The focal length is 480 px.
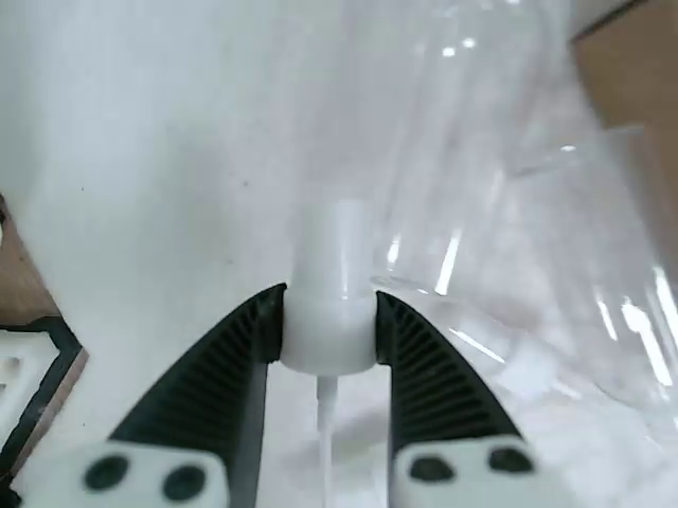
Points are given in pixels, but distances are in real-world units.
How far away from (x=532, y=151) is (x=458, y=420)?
124 millimetres

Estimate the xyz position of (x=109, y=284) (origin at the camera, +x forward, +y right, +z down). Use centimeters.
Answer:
(17.6, -8.7, 1.1)

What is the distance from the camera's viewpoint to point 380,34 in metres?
0.172

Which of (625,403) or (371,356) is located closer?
(371,356)

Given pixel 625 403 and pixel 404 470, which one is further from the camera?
pixel 625 403

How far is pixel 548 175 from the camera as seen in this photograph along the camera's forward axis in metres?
0.181

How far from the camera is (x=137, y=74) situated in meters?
0.170

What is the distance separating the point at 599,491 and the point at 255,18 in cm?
22.5

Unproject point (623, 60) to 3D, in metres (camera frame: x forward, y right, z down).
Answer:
(0.159, 0.091, -0.064)

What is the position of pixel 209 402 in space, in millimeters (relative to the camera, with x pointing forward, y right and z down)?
(93, -27, 29)

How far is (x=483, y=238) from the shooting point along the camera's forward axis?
0.592ft

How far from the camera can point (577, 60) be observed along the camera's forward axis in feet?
0.578

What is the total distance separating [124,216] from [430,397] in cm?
13.2

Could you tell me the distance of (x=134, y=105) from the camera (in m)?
0.171

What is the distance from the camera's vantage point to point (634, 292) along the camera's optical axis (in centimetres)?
18.7

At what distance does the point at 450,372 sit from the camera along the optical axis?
10.3 cm

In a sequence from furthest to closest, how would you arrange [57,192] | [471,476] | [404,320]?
[57,192] → [404,320] → [471,476]

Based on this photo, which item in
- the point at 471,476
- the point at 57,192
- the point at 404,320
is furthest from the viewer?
the point at 57,192

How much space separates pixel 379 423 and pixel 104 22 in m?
0.178

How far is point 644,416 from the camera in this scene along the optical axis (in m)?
0.191

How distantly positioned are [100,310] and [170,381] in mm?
97

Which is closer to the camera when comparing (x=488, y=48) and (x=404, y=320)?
(x=404, y=320)

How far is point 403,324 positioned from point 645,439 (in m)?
0.138
